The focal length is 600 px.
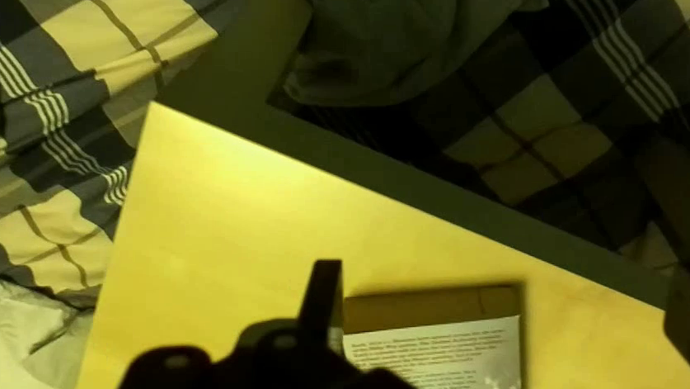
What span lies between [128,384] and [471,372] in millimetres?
300

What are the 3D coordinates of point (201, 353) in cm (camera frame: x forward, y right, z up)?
(11.2, -2.6, -2.9)

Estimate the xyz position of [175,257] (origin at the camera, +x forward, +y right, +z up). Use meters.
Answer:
(0.376, -0.103, -0.038)

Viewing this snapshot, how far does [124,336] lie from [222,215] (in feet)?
0.418

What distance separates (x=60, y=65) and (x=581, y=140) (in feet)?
2.087

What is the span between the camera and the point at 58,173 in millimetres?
805

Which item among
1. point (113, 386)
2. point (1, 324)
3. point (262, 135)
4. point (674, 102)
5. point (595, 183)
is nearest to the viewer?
point (262, 135)

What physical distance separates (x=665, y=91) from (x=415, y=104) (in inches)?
11.83

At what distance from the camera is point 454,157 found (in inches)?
30.02

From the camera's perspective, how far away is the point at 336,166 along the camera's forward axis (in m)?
0.345

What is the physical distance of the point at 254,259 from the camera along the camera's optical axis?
371 millimetres

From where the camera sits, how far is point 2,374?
0.930 m

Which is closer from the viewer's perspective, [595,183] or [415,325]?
[415,325]

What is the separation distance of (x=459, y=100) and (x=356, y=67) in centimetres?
17.4

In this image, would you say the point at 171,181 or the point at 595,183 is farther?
the point at 595,183

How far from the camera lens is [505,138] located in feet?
2.446

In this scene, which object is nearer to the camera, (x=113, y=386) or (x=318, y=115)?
(x=113, y=386)

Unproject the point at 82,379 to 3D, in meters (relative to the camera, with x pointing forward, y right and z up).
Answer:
(0.441, -0.187, -0.132)

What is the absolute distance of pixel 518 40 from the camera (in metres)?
0.678

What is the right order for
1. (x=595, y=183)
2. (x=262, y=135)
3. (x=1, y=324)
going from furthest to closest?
(x=1, y=324), (x=595, y=183), (x=262, y=135)

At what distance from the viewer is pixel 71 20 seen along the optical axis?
711 mm

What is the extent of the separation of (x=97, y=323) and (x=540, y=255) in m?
0.290

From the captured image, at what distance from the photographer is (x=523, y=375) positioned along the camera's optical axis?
0.403m
